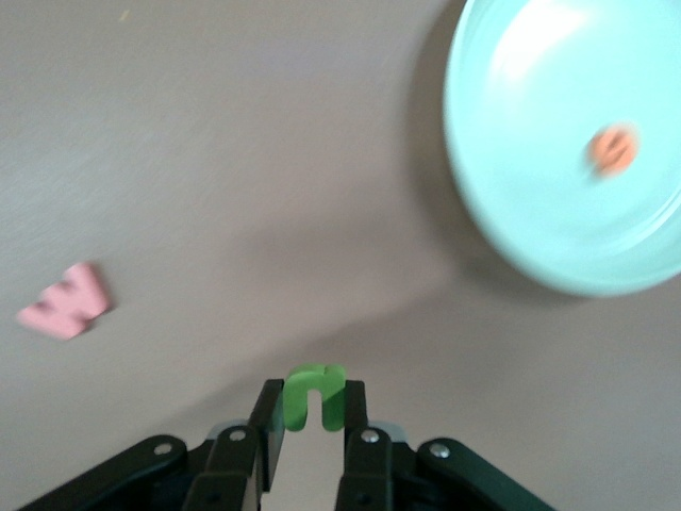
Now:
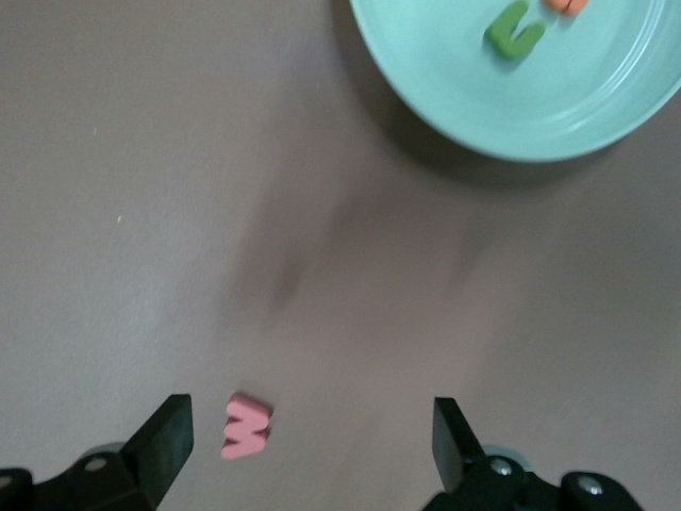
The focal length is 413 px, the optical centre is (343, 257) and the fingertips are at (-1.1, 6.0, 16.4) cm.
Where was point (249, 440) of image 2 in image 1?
[60, 320]
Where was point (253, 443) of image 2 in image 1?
[63, 326]
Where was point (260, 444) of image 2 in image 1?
[69, 332]
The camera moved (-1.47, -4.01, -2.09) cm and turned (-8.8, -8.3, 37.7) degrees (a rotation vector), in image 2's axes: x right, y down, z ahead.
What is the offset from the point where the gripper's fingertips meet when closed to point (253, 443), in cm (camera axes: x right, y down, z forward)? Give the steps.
In image 1: (63, 326)
Lens distortion: small
Corrected for the turn = (63, 326) rotated by (8.8, 8.3, -37.7) degrees = (217, 385)
Parallax in y = 385 - 443 = -58 px
Pixels from centre = 385 - 257 = 128 px
Depth = (focal length * move down - pixels from centre * move ahead) / parallax = (413 * (-4.01) - 128 * (-2.09)) / (-58) = (-1656.13 - (-267.52)) / (-58) = -1388.61 / (-58) = 23.9 cm
Right of the camera = (x - centre x) * depth / focal length = (253 - 343) * 23.9 / 413 = -5.2 cm
Down from the camera = (y - centre y) * depth / focal length = (443 - 257) * 23.9 / 413 = 10.8 cm
From the fingertips = (right, down, depth) - fingertips = (-5.2, 10.8, 23.9) - (-1.1, 6.0, 16.4) = (-4.1, 4.8, 7.5) cm
Is that point where the fingertips would close? no
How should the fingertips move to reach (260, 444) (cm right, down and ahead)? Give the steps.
In image 1: (69, 332)
Lens distortion: small
Corrected for the turn = (69, 332) rotated by (8.8, 8.3, -37.7) degrees = (224, 386)
Parallax in y = 386 - 444 = -58 px
Pixels from centre = 386 - 257 = 129 px
Depth = (focal length * move down - pixels from centre * move ahead) / parallax = (413 * (-4.01) - 129 * (-2.09)) / (-58) = (-1656.13 - (-269.61)) / (-58) = -1386.52 / (-58) = 23.9 cm
Right of the camera ≈ -4.9 cm
Down from the camera ≈ 11.0 cm
From the fingertips = (right, down, depth) - fingertips = (-4.9, 11.0, 23.9) - (-1.1, 6.0, 16.4) = (-3.8, 5.0, 7.5) cm
Is that point where the fingertips would close? no
